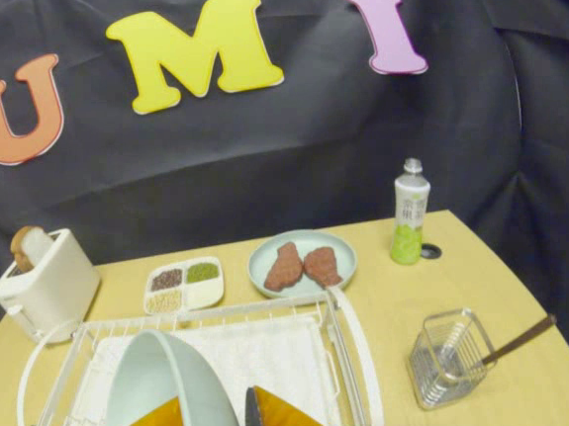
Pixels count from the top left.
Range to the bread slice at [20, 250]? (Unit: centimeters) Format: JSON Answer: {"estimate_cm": 43.2}
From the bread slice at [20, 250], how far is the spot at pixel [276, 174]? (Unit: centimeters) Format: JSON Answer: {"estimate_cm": 60.4}
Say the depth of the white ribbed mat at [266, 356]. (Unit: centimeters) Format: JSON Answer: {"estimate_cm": 40.4}
